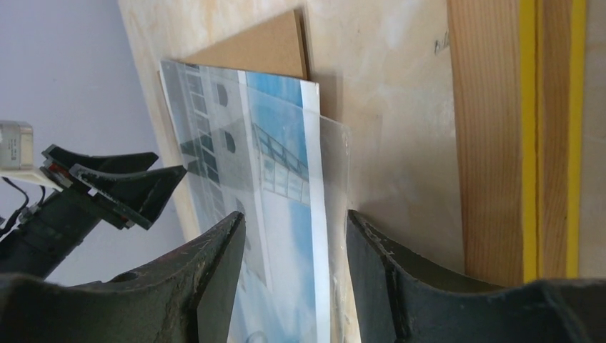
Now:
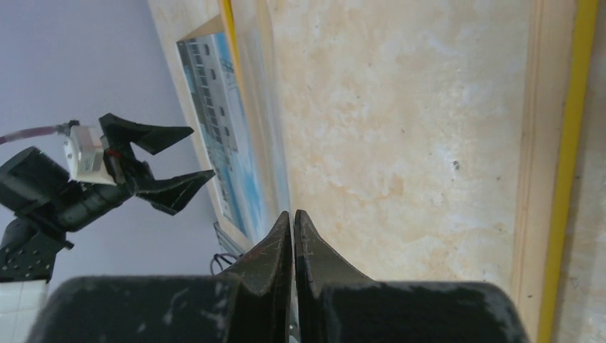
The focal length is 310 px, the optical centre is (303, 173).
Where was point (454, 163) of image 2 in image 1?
out of view
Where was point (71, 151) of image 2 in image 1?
out of view
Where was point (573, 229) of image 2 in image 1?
out of view
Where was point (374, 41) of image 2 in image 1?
out of view
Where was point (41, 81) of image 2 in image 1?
out of view
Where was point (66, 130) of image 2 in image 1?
out of view
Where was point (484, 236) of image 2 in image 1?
out of view
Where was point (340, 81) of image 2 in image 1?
out of view
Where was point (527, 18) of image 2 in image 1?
out of view
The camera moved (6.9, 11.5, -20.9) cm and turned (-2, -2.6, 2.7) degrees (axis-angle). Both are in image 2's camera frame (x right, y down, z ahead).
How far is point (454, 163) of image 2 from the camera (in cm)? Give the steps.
Same point in image 1: out of view, so can't triangulate
Estimated depth ≈ 19.4 cm
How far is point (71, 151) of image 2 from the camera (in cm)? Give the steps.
Same point in image 1: out of view, so can't triangulate
Estimated depth ≈ 33.2 cm
